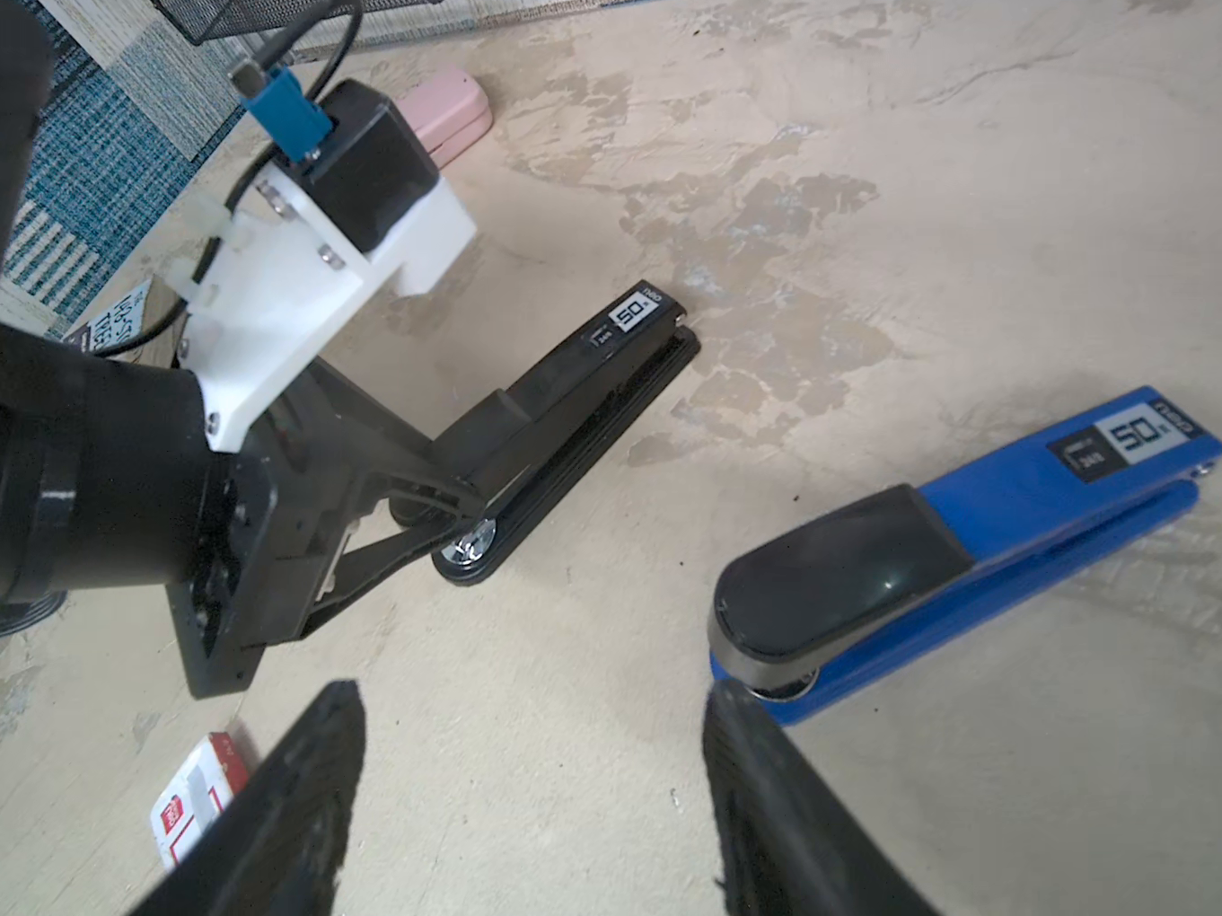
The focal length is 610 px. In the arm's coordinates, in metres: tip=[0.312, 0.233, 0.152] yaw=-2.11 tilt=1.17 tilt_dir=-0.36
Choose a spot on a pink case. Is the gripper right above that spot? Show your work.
Pink case: at (449, 113)
Where the gripper would land: (690, 806)
Error right in the image ≈ -0.098 m
Error up in the image ≈ 0.382 m
Image right, in the arm's axes = (cos(yaw), sin(yaw)) = (cos(-2.11), sin(-2.11)) = (-0.513, -0.858)
Image up, in the arm's axes = (-sin(yaw), cos(yaw)) = (0.858, -0.513)
Move = error right × image right + error up × image up = -0.098 × (-0.513, -0.858) + 0.382 × (0.858, -0.513) = (0.378, -0.112) m
Target = tip + move = (0.312, 0.233) + (0.378, -0.112) = (0.690, 0.121) m
Distance to move = √(0.378² + (-0.112)²) = 0.394 m
Lined up (within 0.02 m)? 0.394 ≥ 0.02, so no
